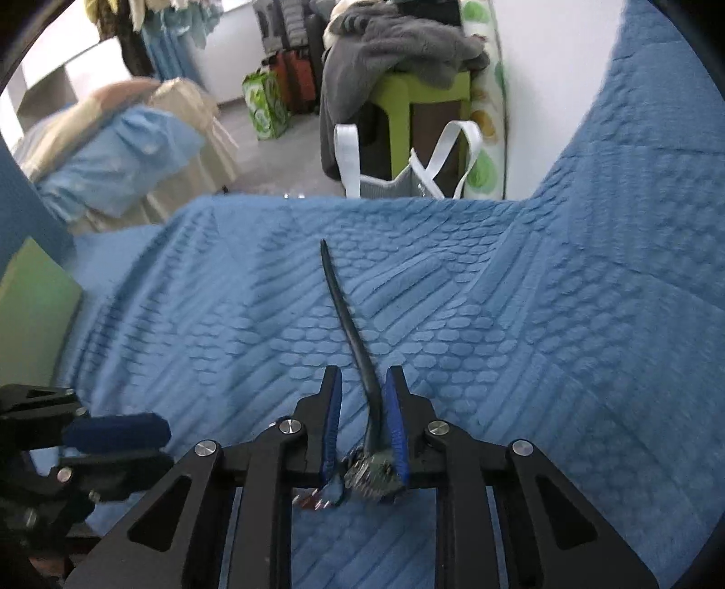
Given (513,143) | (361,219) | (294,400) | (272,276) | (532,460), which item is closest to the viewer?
(532,460)

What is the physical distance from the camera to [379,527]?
109 mm

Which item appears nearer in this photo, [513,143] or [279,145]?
[513,143]

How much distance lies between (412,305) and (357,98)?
0.452 metres

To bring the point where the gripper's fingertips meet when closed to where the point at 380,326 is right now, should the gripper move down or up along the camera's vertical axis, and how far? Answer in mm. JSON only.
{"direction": "up", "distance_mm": 22}

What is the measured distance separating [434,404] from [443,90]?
21.44 inches

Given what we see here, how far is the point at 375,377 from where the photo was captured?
0.491 ft

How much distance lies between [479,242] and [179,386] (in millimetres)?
236

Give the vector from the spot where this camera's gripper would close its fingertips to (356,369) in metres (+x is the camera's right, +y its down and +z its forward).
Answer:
(-0.003, 0.002, 0.026)

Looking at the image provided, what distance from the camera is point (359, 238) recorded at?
0.670 ft

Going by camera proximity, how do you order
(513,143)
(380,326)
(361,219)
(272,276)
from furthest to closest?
(513,143), (361,219), (272,276), (380,326)

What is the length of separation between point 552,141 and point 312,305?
0.418m

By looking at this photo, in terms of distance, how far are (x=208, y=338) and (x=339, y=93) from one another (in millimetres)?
511

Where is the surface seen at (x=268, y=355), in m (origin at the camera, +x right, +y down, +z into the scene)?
(-0.056, 0.033, 0.162)

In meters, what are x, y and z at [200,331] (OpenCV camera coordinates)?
(-0.112, 0.021, 0.172)

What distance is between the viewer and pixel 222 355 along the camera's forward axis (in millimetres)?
163

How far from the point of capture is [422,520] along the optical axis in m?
0.109

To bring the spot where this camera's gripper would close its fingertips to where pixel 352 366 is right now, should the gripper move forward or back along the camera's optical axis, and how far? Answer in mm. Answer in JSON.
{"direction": "forward", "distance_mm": 28}

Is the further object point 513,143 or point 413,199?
point 513,143

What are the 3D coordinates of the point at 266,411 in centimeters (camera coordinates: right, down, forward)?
(-5.4, 6.3, 14.5)

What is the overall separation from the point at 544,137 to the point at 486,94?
241 mm

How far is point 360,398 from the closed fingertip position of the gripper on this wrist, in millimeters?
24

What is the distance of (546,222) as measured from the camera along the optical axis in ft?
0.462

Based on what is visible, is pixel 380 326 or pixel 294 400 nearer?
pixel 294 400

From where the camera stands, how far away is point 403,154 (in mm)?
502

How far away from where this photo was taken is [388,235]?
205mm

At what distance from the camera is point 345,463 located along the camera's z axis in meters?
0.126
